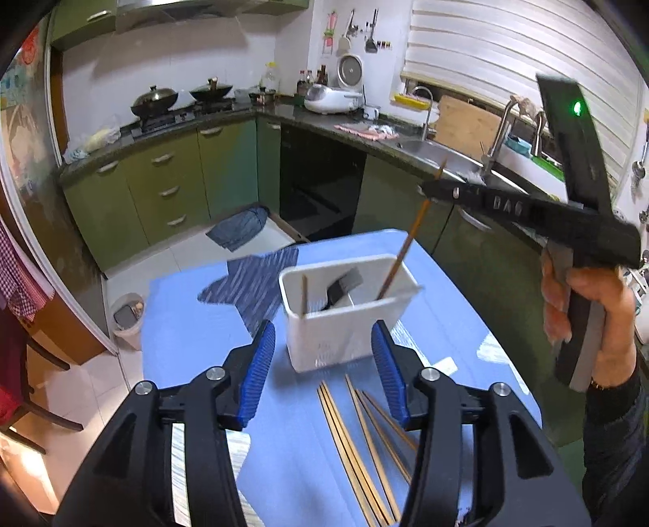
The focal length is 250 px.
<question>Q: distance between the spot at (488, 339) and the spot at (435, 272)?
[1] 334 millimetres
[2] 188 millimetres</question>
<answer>[2]</answer>
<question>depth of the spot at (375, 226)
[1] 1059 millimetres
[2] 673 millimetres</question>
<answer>[1]</answer>
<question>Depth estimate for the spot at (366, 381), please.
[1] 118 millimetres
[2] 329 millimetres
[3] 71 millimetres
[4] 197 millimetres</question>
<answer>[2]</answer>
